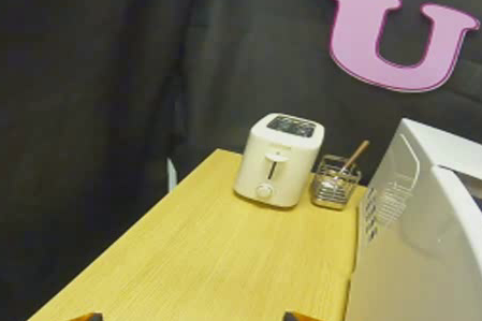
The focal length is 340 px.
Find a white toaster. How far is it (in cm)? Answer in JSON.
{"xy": [278, 160], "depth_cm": 59.1}
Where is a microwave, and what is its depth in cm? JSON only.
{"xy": [443, 231], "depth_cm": 25.3}
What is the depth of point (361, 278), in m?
0.446
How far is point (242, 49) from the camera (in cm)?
73.0
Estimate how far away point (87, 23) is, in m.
0.492
